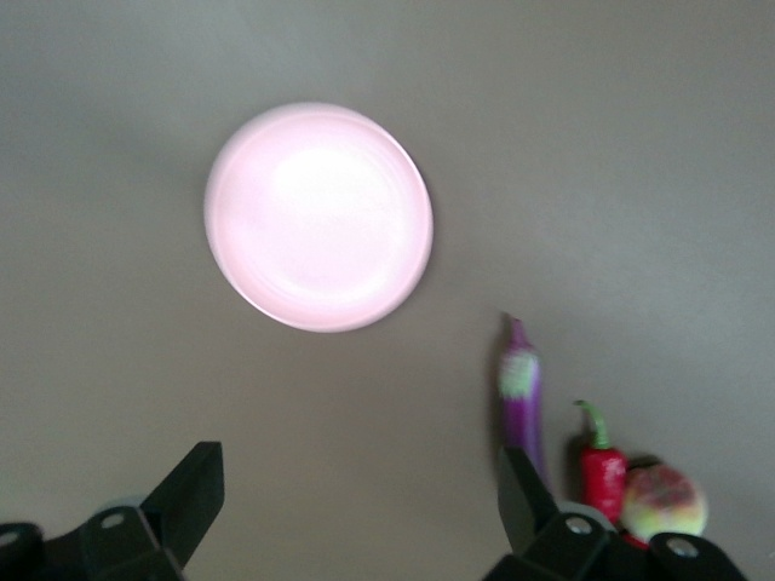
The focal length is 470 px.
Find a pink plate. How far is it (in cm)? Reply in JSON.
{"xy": [317, 216], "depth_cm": 43.2}
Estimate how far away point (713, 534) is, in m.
0.522
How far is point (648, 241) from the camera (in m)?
0.443
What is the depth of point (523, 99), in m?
0.412
